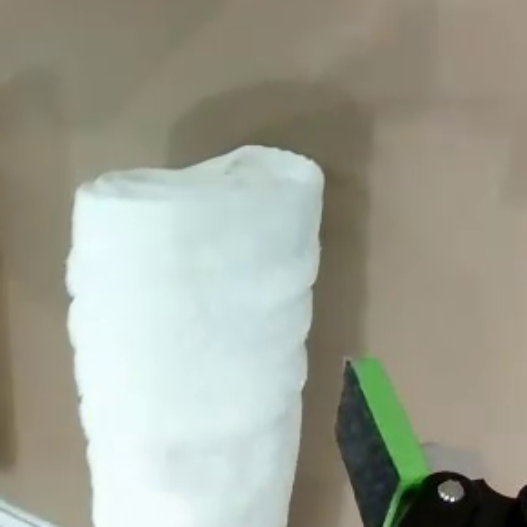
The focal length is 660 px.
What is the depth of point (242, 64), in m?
0.249
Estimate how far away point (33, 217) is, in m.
0.319
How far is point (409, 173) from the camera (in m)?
0.223
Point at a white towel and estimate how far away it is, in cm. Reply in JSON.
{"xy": [195, 348], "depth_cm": 20.7}
